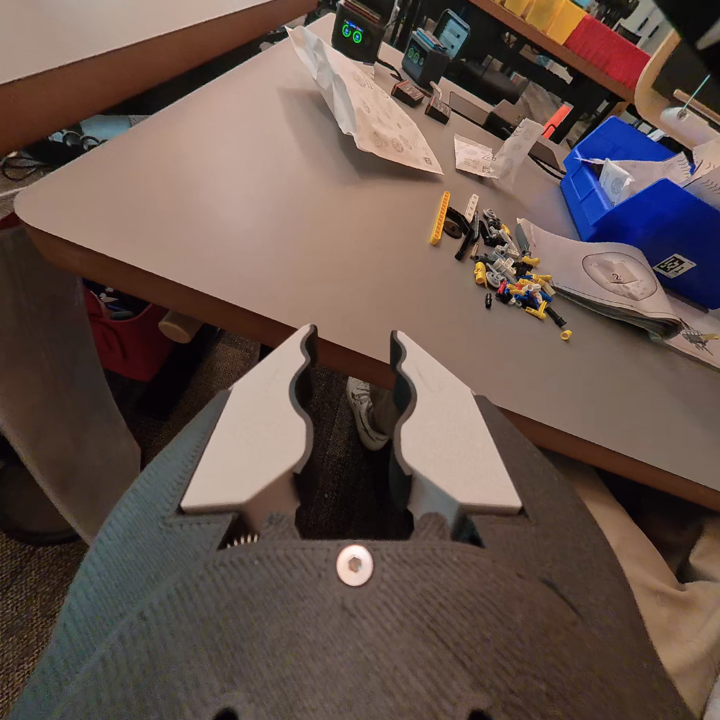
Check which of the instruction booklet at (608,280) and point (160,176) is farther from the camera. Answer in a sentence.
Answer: It would be the instruction booklet at (608,280).
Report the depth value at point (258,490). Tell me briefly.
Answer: About 6.5cm.
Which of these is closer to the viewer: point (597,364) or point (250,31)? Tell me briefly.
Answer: Closer: point (597,364)
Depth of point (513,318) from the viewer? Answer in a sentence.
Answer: The depth is 28.5cm.
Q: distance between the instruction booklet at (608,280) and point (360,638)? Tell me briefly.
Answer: About 45.9cm, straight-line.
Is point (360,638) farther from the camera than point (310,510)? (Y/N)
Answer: N
